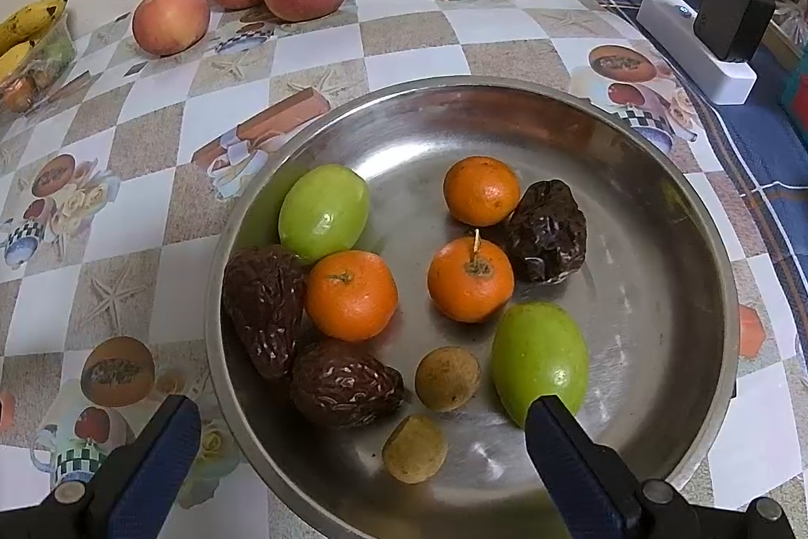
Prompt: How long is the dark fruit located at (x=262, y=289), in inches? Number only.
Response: 1.9

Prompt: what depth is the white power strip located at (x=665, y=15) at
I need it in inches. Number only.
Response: 9.6

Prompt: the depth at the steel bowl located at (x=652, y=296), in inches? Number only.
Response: 7.0

